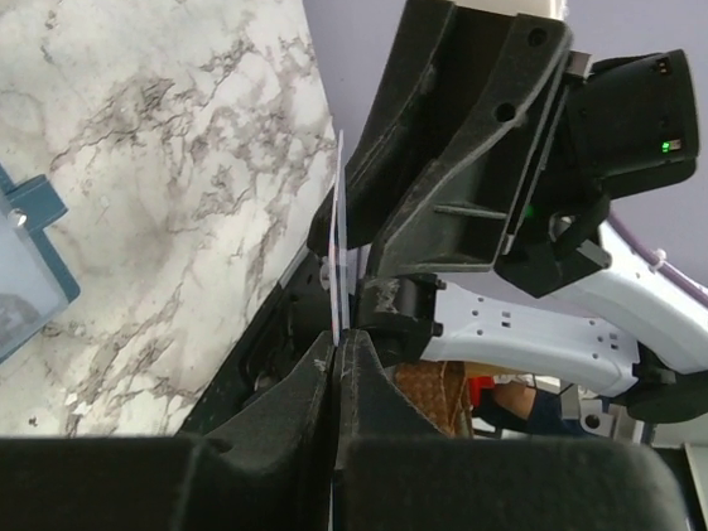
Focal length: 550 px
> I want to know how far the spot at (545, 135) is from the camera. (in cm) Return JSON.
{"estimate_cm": 22.9}
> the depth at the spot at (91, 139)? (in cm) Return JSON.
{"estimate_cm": 32.9}
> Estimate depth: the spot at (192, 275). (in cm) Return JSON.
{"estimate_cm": 41.6}
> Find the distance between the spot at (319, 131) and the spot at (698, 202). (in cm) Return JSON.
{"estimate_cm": 48.5}
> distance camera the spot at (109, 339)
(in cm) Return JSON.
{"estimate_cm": 33.3}
